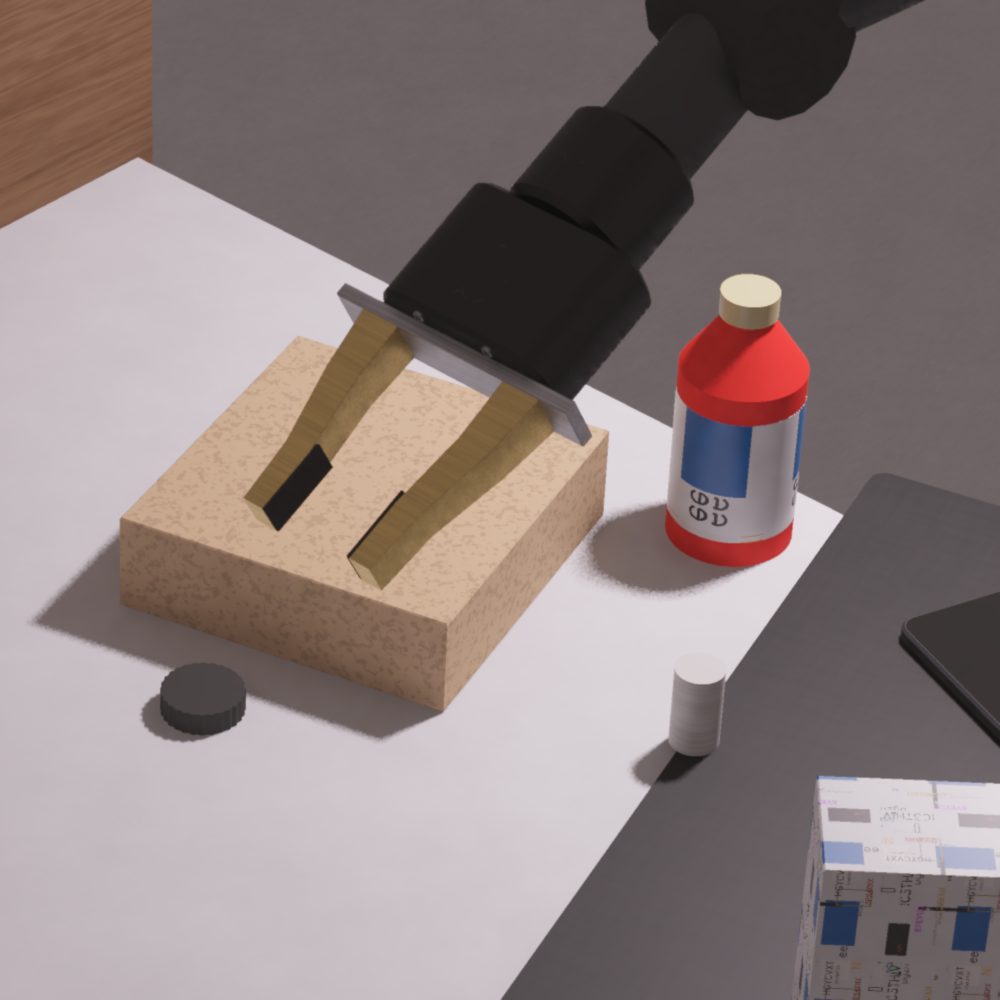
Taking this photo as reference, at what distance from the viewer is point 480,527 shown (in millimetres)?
2091

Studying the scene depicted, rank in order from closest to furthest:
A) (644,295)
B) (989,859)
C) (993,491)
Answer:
(644,295) < (989,859) < (993,491)

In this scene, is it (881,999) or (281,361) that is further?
(281,361)

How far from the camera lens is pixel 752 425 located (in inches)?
83.25

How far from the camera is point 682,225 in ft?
13.805

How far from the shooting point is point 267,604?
6.794 feet

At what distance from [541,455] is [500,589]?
9.3 centimetres

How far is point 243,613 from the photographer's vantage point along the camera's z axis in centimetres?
208.1

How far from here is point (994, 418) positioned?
395.5cm

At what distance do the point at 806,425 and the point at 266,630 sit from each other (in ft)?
6.227

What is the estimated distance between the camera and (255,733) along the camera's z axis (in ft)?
6.686

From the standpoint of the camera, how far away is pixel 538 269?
154.1 cm

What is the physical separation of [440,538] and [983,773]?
287 mm

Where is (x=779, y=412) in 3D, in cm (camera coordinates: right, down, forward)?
(13.9, -4.3, 211.6)

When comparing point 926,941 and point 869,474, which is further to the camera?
point 869,474

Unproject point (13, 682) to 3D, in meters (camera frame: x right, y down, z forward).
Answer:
(-0.235, 0.088, 2.062)

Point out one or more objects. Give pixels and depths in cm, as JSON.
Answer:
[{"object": "box", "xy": [305, 567], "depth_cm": 205.8}, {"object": "cylinder", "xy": [697, 704], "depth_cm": 201.6}]

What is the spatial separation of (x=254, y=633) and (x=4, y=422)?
235 mm
